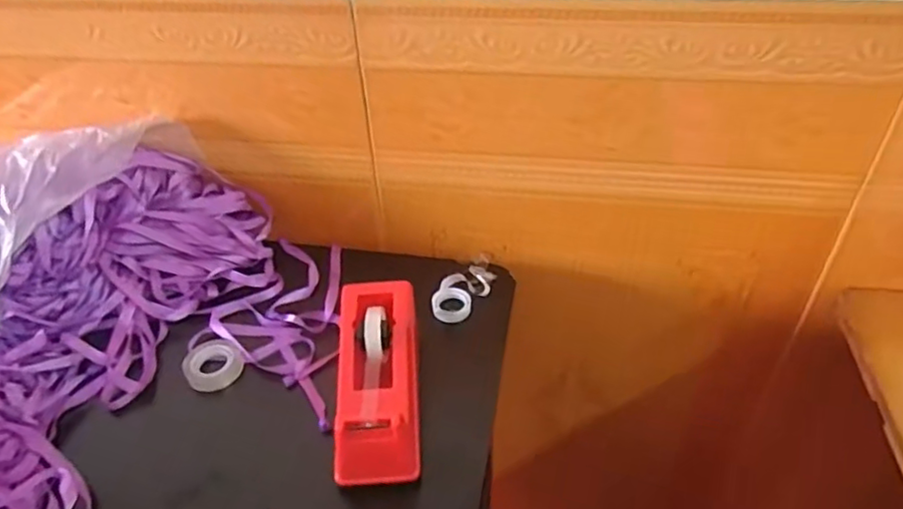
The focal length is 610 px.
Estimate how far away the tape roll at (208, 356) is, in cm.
52.8
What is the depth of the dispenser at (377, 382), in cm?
46.6
